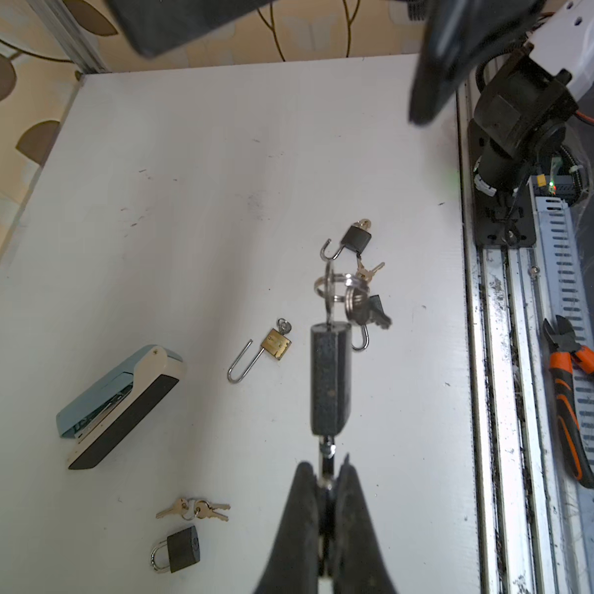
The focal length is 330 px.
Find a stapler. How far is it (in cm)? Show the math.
Pixel: (107, 411)
Edges: (76, 440), (166, 350)
Size in pixels = √((166 - 76)² + (440 - 350)²) = 127 px
Real size ≈ 14.3 cm
Depth = focal length × real size / size in pixels = 330 × 14.3 / 127 = 37.2 cm
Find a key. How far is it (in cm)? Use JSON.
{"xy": [206, 508], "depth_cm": 36.0}
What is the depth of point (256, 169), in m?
0.52
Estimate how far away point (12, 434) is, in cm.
42.3
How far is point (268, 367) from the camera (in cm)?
40.9
